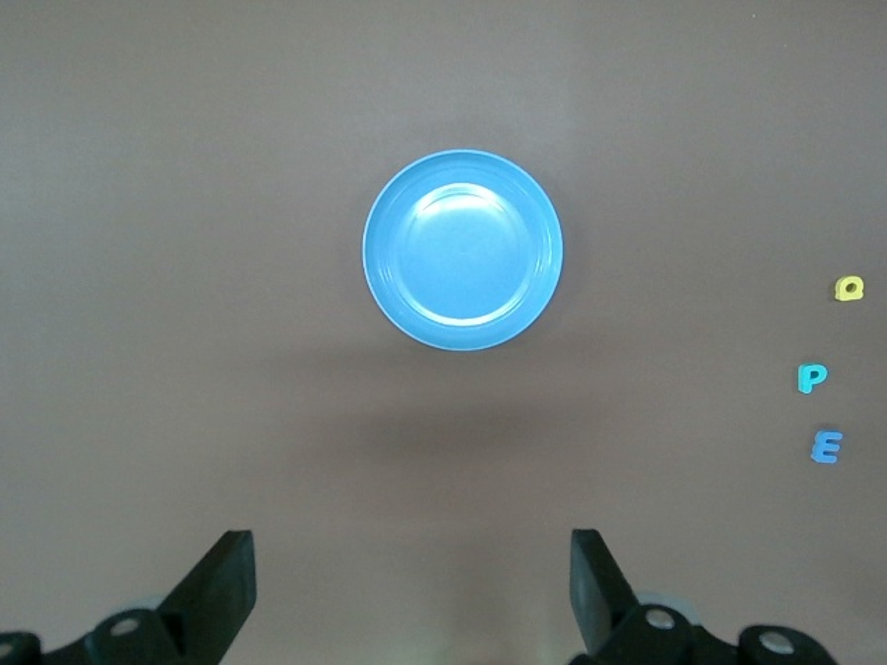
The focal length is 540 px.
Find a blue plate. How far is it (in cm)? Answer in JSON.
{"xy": [463, 245], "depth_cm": 54.3}
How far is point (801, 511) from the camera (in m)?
0.608
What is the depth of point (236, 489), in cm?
60.7
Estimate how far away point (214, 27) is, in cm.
50.9
